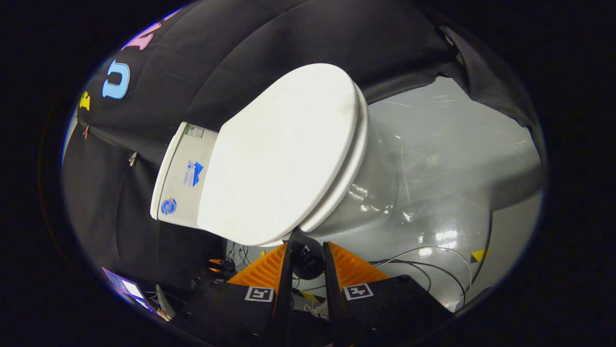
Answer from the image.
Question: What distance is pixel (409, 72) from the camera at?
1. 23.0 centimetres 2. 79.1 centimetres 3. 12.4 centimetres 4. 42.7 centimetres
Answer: 4. 42.7 centimetres

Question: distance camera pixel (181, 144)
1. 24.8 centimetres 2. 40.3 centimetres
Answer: 2. 40.3 centimetres

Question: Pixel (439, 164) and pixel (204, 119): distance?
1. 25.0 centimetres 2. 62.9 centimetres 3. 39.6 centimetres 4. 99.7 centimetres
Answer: 4. 99.7 centimetres

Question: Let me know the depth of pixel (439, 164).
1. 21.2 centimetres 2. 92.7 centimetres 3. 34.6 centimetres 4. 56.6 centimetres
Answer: 3. 34.6 centimetres

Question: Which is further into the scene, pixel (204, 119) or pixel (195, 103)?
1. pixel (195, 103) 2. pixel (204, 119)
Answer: 2. pixel (204, 119)

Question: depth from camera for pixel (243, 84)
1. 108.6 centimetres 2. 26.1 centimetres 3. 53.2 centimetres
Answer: 3. 53.2 centimetres

